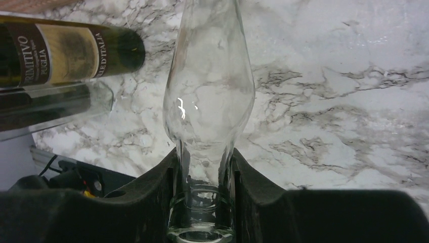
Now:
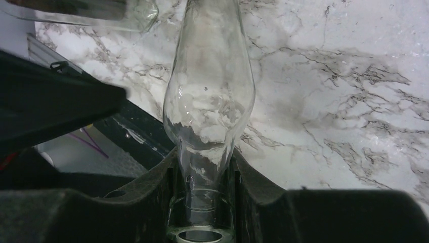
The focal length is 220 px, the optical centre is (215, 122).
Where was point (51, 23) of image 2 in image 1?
[43, 131]
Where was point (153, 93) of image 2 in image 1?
[132, 158]
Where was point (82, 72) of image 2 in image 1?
[76, 162]
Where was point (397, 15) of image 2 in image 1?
[266, 31]
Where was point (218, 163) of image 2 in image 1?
moved
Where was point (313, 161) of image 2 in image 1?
[271, 167]
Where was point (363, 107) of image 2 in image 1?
[282, 106]
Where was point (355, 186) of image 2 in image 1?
[313, 175]
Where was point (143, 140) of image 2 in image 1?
hidden
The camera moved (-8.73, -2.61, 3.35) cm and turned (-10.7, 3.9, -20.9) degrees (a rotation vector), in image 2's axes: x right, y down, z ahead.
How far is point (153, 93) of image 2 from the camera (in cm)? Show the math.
In image 1: (132, 158)
Lens distortion: small
Corrected for the turn = (132, 158) rotated by (10.7, -3.9, 20.9) degrees = (115, 82)
Shift in x = 115 - 153 = -38 px
Pixels from centre = 115 - 215 = -100 px
Depth = (focal length * move right - pixels from centre * move ahead) / shift = (220 * (-8.73) - (-100) * 3.35) / (-38) = (-1920.6 - (-335)) / (-38) = -1585.6 / (-38) = 41.7 cm
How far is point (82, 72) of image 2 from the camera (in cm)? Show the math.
In image 1: (76, 162)
Lens distortion: small
Corrected for the turn = (76, 162) rotated by (10.7, -3.9, 20.9) degrees = (56, 65)
Shift in x = 56 - 82 = -26 px
Pixels from centre = 56 - 215 = -159 px
Depth = (focal length * move right - pixels from centre * move ahead) / shift = (220 * (-8.73) - (-159) * 3.35) / (-26) = (-1920.6 - (-532.65)) / (-26) = -1387.95 / (-26) = 53.4 cm
